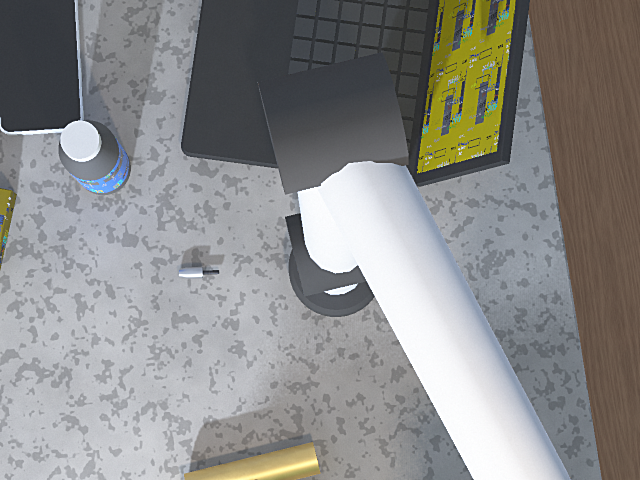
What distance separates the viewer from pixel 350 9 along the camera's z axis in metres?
1.457

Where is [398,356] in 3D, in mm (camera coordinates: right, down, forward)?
(66, 98, 1437)

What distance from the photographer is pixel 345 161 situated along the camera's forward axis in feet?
2.817

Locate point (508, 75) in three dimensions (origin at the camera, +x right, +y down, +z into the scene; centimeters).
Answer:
(14.2, -12.4, 127.8)

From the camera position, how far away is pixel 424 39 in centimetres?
145.5

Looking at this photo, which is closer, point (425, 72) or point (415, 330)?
point (415, 330)

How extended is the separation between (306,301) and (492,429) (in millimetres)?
530

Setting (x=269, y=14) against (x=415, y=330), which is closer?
(x=415, y=330)

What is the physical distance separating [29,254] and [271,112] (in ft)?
2.106

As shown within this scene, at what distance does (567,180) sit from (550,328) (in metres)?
0.811

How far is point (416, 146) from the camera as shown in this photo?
1.444 meters

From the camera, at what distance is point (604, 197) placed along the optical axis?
7.293 feet

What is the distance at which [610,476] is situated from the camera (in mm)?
2183

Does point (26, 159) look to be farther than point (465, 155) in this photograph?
Yes

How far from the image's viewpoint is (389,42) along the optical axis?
1453 mm

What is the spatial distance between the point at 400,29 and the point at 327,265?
328 millimetres

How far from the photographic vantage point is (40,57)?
4.781ft

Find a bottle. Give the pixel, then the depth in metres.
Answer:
(94,157), 1.329 metres
